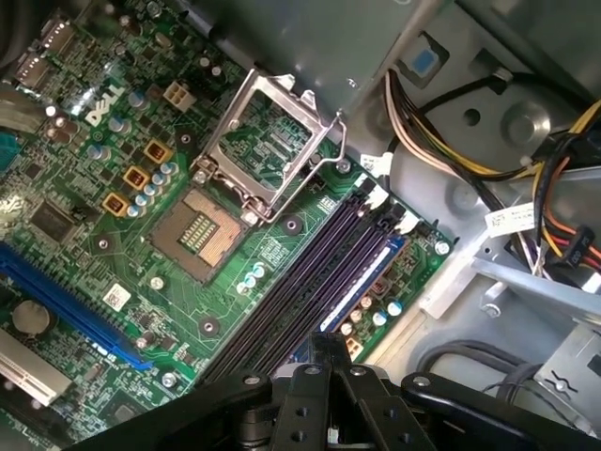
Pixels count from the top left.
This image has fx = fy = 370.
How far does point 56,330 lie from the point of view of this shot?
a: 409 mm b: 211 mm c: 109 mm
b
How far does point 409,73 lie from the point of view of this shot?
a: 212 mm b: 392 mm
a
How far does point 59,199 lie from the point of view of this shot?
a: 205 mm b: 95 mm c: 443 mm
a
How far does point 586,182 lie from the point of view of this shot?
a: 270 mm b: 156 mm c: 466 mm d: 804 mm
b
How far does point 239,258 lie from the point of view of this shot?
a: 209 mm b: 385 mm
a
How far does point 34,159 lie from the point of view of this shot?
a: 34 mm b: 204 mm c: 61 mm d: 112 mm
b
